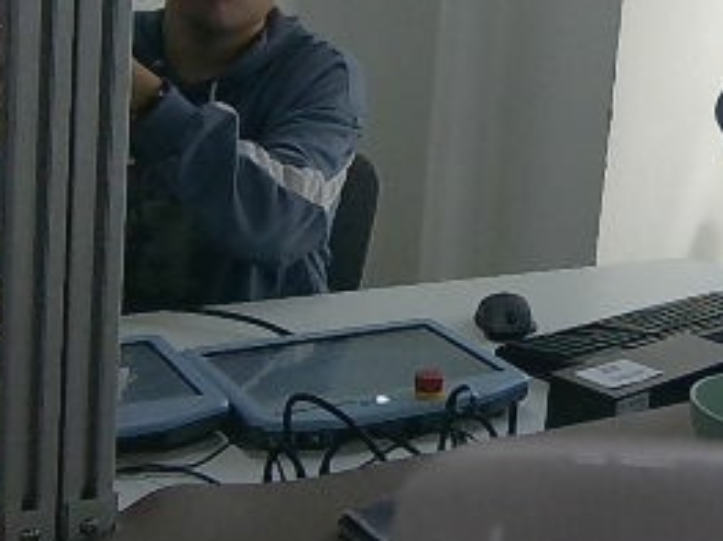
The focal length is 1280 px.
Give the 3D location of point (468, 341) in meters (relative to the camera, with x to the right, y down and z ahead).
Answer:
(0.116, 0.077, 1.393)

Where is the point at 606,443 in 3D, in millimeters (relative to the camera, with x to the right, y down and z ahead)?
(21, 15, 110)

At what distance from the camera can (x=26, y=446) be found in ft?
2.417

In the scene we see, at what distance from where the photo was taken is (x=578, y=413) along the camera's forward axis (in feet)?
3.838

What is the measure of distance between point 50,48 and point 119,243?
0.114 m

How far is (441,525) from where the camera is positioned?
0.109 m

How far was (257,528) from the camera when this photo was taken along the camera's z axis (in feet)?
2.589

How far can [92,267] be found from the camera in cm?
72.9

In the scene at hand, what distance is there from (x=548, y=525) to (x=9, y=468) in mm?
668

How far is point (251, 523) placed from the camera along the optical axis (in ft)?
2.613

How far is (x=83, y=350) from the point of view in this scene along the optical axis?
0.740m

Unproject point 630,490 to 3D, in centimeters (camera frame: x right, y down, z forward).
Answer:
(2.2, 1.8, 10.2)

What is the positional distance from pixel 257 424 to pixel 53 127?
514 millimetres

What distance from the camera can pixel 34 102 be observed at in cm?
68.8

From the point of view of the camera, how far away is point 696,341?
1.345 m
